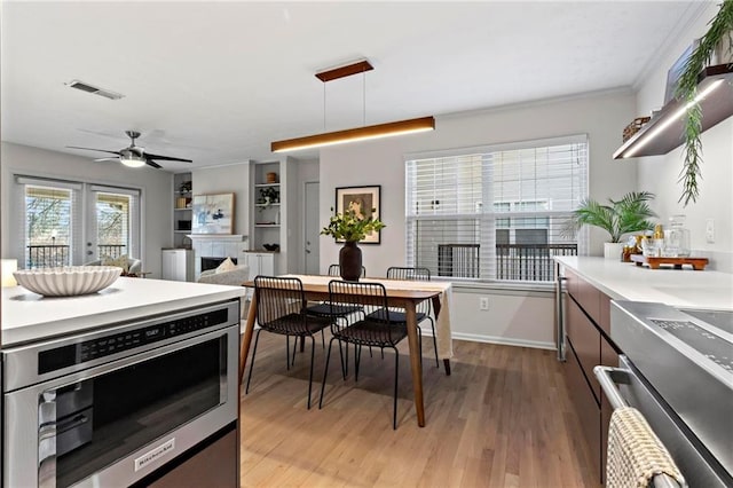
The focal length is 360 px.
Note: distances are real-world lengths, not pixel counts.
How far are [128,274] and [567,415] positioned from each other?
19.7 ft

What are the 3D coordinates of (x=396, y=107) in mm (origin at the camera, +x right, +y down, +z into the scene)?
(321, -1447, 3826)

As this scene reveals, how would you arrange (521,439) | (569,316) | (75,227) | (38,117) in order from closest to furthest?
(521,439)
(569,316)
(38,117)
(75,227)

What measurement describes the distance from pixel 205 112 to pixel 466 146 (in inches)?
117

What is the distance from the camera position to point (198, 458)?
1225 mm

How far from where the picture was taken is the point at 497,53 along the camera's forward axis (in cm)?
272

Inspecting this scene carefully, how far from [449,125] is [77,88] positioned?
3.74 m

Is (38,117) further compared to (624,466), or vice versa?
(38,117)

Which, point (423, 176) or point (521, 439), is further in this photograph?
point (423, 176)

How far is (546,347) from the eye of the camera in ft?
12.1

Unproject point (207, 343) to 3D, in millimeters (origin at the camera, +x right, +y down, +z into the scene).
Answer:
(-562, 351, 1281)

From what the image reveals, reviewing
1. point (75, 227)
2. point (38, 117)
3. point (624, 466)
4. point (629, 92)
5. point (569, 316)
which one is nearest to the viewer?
point (624, 466)

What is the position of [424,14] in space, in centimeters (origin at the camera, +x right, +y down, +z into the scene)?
(36, -144, 227)

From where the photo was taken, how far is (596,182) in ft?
11.5

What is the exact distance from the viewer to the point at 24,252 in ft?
18.1

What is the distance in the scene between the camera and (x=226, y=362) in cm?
133

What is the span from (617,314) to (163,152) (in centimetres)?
662

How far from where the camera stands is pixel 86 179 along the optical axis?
621 centimetres

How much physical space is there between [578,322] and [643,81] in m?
2.40

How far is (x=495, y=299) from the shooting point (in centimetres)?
392

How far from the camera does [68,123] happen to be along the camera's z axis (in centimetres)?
438

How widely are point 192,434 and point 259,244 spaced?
5.97 meters

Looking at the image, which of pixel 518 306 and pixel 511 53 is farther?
pixel 518 306
